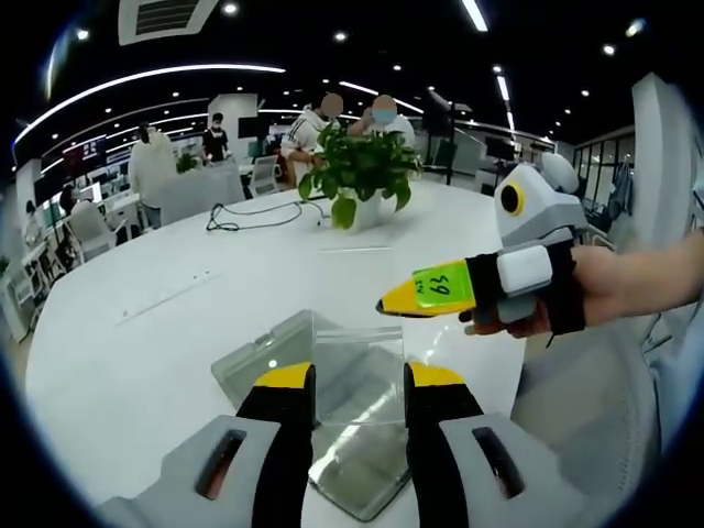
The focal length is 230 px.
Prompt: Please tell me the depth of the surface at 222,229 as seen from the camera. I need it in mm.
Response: 680

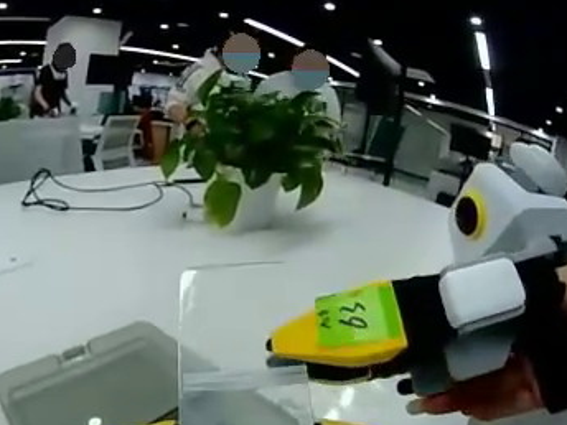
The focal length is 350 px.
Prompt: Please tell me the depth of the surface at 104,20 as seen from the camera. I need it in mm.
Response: 4487

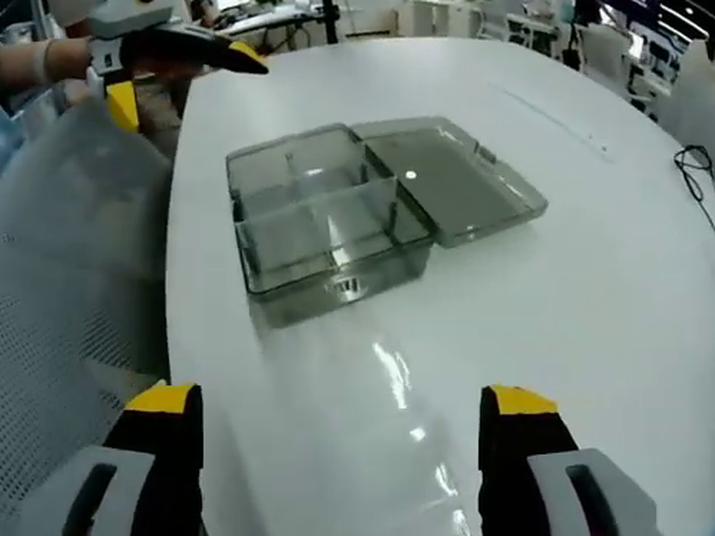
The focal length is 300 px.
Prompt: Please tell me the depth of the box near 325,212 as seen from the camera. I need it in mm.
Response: 202

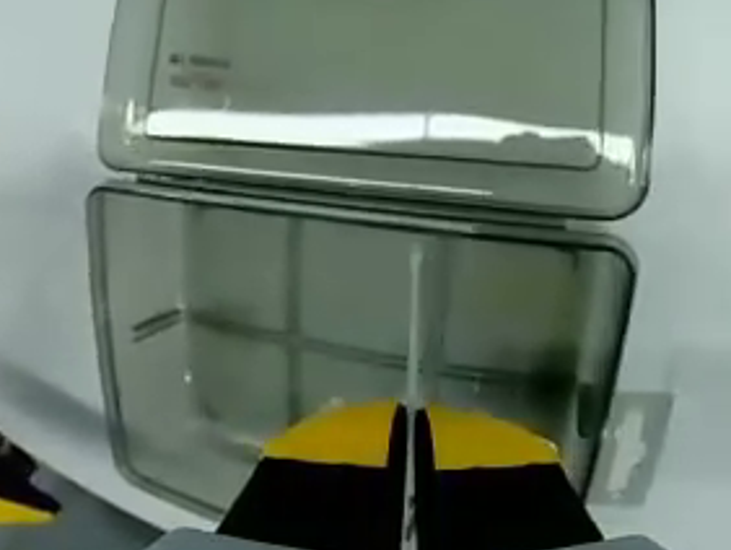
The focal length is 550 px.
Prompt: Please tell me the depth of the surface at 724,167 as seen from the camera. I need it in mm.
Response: 139

